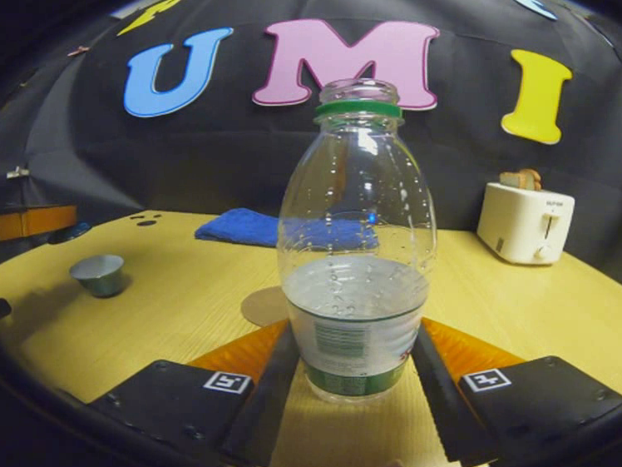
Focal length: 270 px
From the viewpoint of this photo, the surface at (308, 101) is 23.7 inches away.
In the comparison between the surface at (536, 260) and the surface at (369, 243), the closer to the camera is the surface at (369, 243).
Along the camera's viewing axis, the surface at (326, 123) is 3.9 inches out.
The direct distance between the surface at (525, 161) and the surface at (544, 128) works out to 5.3 inches.
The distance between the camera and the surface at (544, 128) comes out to 19.3 inches.
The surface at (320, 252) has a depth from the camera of 3.8 inches.
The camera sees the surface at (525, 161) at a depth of 21.5 inches.
